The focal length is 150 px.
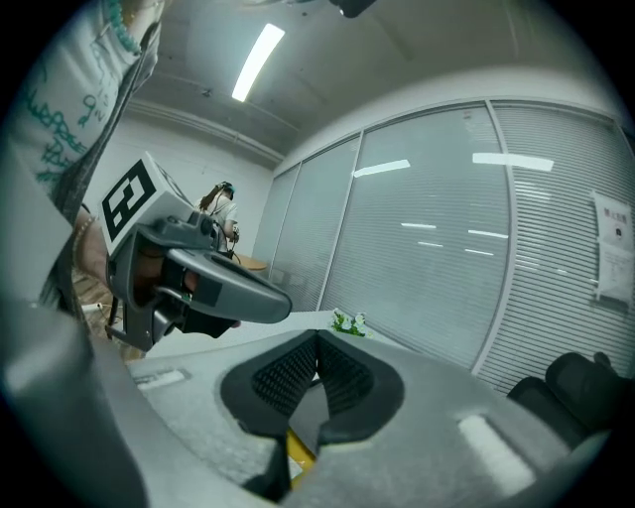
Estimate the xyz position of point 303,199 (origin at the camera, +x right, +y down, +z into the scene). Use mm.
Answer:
(-205, -697, 1818)

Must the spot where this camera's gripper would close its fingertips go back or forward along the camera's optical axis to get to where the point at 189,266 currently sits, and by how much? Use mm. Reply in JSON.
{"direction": "back", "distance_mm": 21}

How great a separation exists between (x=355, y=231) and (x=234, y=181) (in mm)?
2733

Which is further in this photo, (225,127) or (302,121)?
(302,121)

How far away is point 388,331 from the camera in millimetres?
791

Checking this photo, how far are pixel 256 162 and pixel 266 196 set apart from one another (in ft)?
2.574

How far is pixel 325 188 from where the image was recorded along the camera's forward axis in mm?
1516

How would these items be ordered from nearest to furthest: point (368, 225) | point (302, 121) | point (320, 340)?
point (320, 340), point (368, 225), point (302, 121)

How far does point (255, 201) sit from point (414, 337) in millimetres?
3237

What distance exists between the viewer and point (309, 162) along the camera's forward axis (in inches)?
75.77

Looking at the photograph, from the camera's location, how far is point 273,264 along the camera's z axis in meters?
2.097

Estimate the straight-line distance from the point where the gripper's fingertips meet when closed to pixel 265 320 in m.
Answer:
0.036

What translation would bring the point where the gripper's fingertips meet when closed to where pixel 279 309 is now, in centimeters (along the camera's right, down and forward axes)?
(-2.5, -0.9, 0.8)

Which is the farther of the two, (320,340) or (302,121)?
(302,121)

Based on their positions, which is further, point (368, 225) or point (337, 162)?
point (337, 162)

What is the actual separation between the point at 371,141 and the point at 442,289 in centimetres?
133.9

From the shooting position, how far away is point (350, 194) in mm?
1231

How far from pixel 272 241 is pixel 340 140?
1.687m

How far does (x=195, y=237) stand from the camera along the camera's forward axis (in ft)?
0.411

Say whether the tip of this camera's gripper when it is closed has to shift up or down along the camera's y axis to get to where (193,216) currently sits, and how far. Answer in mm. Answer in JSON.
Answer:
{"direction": "up", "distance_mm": 92}

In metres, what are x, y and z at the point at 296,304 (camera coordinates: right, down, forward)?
(-0.242, 0.515, 1.509)

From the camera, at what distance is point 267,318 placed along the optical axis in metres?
0.110

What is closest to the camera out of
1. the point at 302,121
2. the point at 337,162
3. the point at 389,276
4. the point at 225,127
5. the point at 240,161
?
the point at 389,276

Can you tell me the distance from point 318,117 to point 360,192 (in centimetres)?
204.6

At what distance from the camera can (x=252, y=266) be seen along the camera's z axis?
1.711 m

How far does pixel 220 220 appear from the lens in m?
1.235

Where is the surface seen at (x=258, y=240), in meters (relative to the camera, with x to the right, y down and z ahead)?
(-1.195, -0.281, 2.804)
